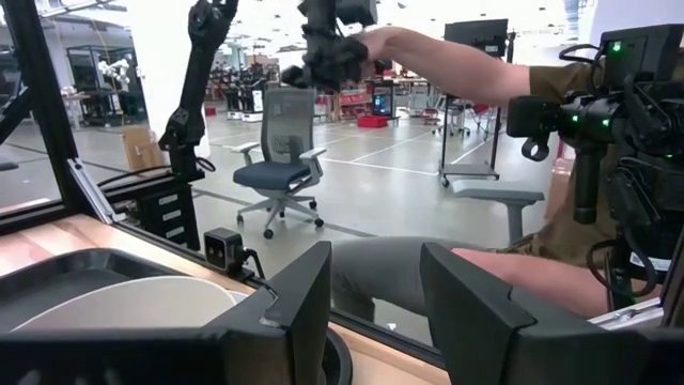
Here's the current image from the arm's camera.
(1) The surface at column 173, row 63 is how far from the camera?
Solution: 346.2 cm.
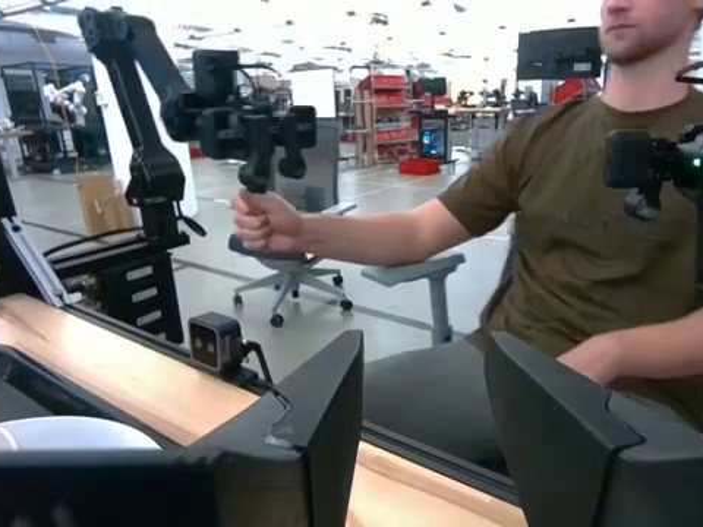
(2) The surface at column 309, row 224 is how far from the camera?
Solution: 63.9 cm.
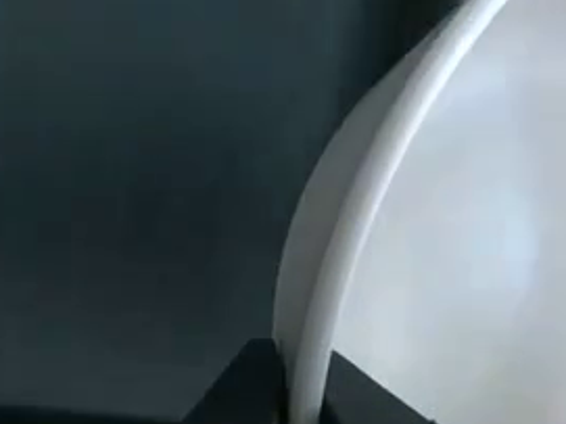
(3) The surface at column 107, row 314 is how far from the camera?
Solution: 21.6 cm.
